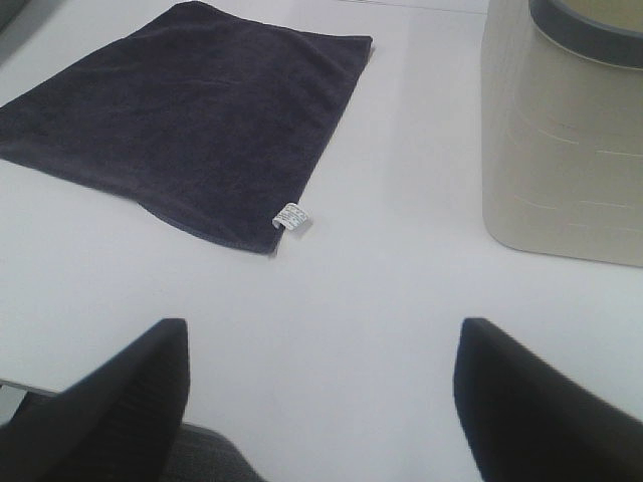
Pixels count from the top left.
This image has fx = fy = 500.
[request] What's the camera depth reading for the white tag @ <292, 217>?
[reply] The white tag @ <292, 217> is at a depth of 44.4 cm.
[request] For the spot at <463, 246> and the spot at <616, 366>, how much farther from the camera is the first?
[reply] The depth of the spot at <463, 246> minus the depth of the spot at <616, 366> comes out to 6.8 cm.
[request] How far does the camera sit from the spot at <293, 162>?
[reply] Looking through the camera, the spot at <293, 162> is about 50.2 cm away.
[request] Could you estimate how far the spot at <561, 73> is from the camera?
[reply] The camera is separated from the spot at <561, 73> by 28.1 cm.
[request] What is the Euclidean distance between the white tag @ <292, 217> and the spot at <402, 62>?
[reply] The estimated distance from the spot at <402, 62> to the white tag @ <292, 217> is 27.2 cm.
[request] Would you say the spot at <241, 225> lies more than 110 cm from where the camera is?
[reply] Nope.
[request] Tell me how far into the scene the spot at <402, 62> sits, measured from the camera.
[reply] The distance between the camera and the spot at <402, 62> comes out to 60.1 cm.
